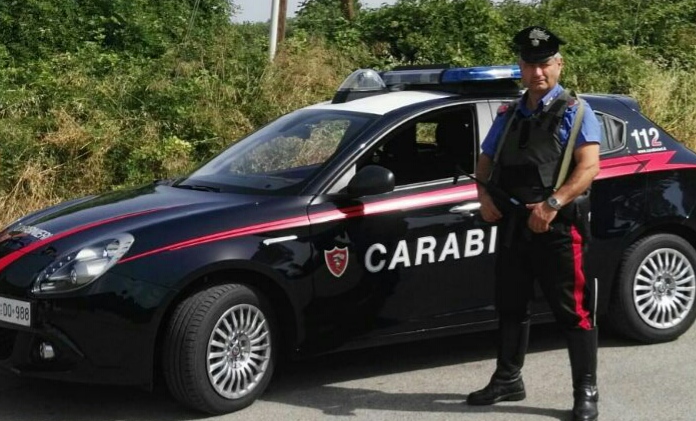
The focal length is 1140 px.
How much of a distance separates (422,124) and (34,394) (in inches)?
95.9

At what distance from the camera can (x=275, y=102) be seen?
1284cm

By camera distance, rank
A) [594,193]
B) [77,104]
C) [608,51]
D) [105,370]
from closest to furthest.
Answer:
[105,370], [594,193], [77,104], [608,51]

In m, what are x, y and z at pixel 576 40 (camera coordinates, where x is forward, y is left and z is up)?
(16.72, -3.32, 2.47)

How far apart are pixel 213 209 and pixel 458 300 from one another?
1.37 metres

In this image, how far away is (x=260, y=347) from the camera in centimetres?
536

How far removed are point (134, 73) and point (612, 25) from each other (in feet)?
26.9

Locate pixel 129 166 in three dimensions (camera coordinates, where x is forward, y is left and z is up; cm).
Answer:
(1129, 218, 44)

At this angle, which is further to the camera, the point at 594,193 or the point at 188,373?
the point at 594,193

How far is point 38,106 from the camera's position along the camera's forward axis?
39.2 ft

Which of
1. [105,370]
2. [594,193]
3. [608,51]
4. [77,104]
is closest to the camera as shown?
[105,370]

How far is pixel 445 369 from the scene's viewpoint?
243 inches

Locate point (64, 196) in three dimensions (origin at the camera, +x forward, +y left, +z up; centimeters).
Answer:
(1106, 278, 14)

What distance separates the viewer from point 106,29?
52.5 feet

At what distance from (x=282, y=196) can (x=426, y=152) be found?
0.92m

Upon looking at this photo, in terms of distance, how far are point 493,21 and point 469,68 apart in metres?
10.8

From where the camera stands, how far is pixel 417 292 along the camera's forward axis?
18.9 ft

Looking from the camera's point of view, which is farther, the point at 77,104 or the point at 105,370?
the point at 77,104

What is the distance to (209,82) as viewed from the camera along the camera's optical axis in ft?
42.1

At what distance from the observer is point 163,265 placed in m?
5.08

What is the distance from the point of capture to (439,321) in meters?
5.86

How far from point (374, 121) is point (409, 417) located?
5.13 feet

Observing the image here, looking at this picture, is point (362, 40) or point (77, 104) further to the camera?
point (362, 40)
